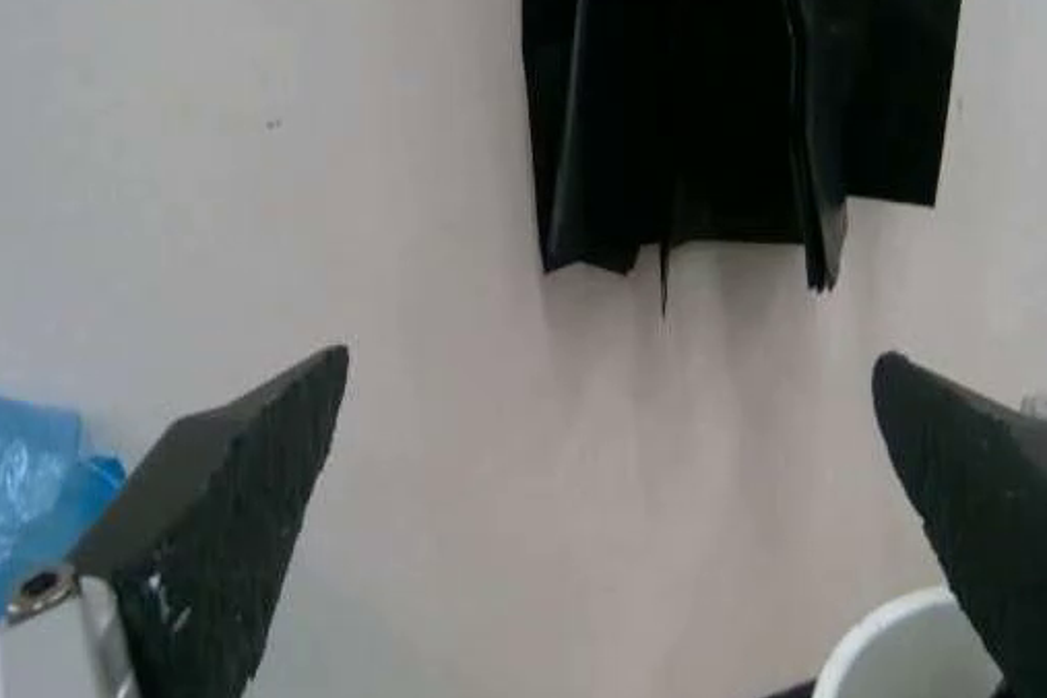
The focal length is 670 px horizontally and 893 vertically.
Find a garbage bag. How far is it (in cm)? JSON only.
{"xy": [738, 36], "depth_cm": 38.4}
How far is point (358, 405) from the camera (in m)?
0.457
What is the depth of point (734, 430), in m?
0.542
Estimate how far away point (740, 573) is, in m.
0.585
